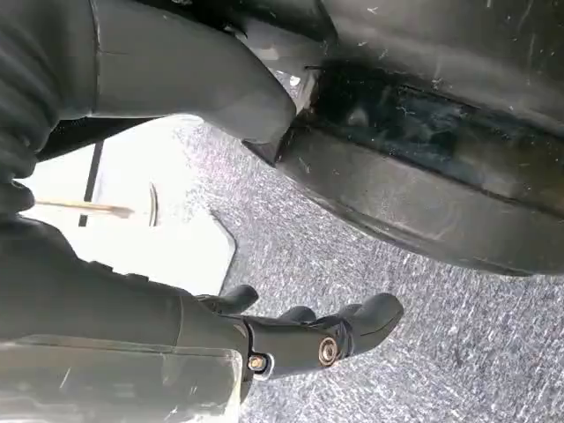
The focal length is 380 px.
i need the depth for the spot at pixel (x=379, y=284)
(Unit: m) Return JSON. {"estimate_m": 0.613}
Find the depth of the spot at pixel (x=423, y=317). (Unit: m) Return JSON. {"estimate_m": 0.545}
Check whether the distance from the camera to the spot at pixel (x=290, y=278) is below 0.3 m. Return JSON. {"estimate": false}
From this vantage point, how far off is the spot at pixel (x=423, y=205)? (Unit: m) Return JSON. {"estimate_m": 0.084}
is the spot at pixel (x=491, y=218) further away than 0.2 m from cam
Return JSON. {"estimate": false}
